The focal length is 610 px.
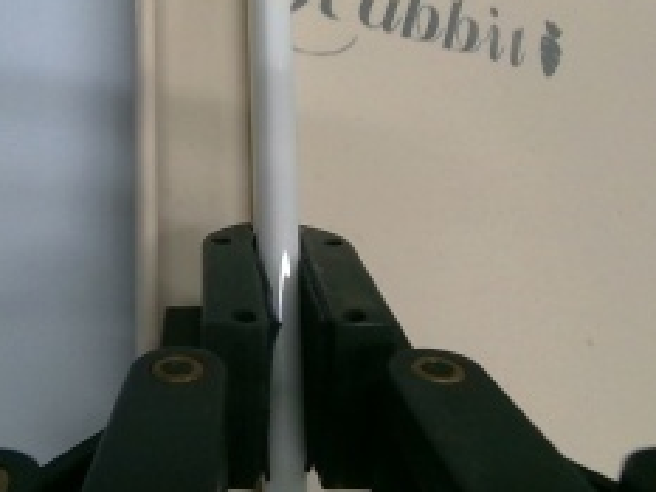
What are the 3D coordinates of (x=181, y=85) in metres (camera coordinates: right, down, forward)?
(-0.030, -0.032, 0.122)

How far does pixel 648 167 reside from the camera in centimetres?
20.1

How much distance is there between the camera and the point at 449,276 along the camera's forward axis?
0.478 feet

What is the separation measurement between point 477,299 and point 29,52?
0.110m

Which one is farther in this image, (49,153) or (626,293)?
(626,293)

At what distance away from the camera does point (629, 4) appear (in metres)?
0.220

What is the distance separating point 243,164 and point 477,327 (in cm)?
6.6

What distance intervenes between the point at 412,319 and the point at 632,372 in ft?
0.236

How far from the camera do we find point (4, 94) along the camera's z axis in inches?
4.12

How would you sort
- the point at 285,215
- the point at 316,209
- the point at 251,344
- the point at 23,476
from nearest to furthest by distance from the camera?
the point at 23,476 < the point at 251,344 < the point at 285,215 < the point at 316,209

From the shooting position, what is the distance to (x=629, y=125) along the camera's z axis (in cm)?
20.2

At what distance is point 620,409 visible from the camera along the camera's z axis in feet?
0.542

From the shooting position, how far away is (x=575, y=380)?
15.9 centimetres

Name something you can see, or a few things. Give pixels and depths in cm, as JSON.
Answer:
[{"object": "thin white stick", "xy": [274, 153], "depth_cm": 10.3}, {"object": "beige rabbit tray", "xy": [505, 237], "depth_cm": 16.0}]

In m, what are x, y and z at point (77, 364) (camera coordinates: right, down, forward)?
(-0.043, 0.020, 0.100)

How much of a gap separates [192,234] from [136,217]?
0.038ft

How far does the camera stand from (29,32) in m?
0.111

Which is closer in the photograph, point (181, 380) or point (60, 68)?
point (181, 380)
